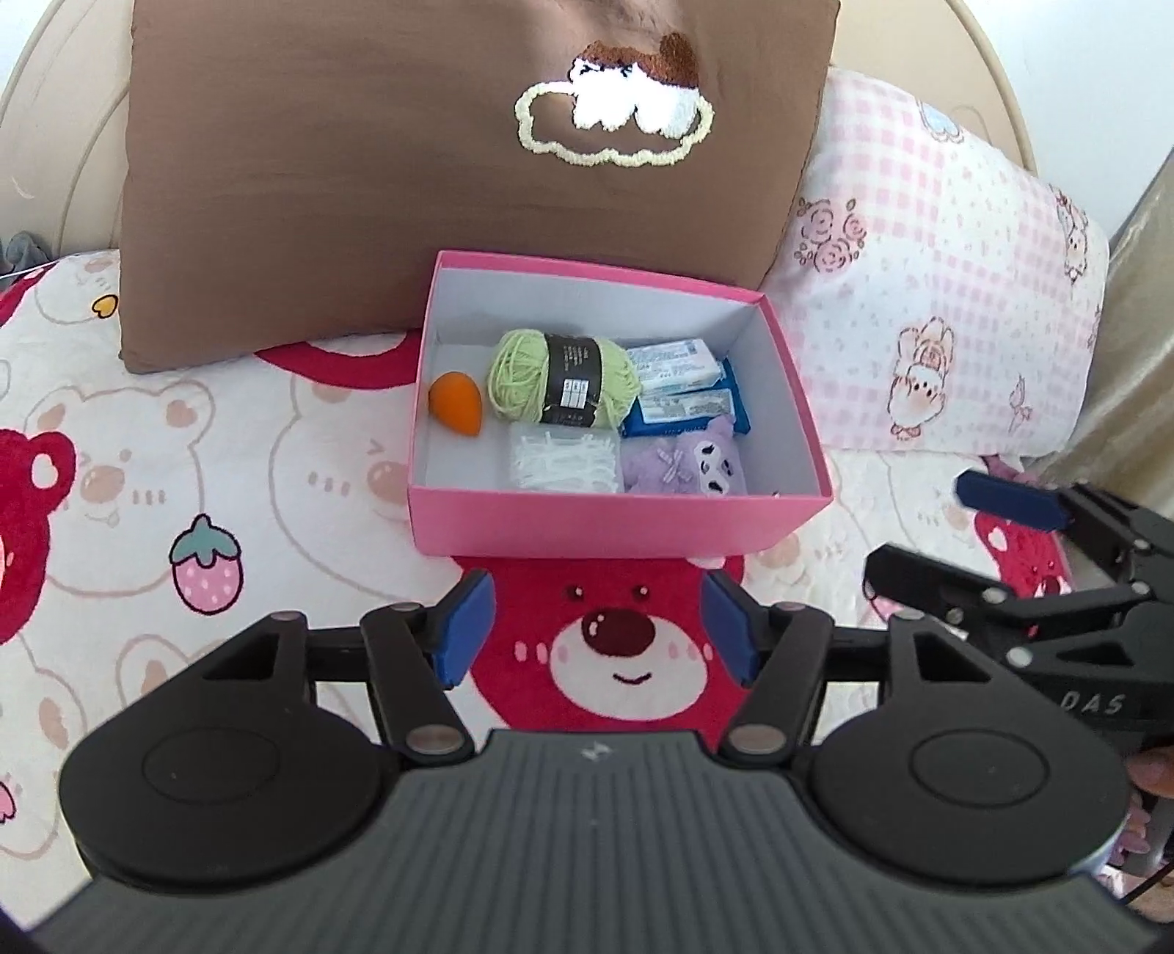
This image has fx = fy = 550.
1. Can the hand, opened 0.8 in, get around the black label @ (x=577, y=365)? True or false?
False
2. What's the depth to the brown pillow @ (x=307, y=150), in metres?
The depth is 0.328 m.
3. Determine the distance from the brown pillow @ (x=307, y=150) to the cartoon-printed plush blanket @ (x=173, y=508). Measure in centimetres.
About 29.2 cm apart.
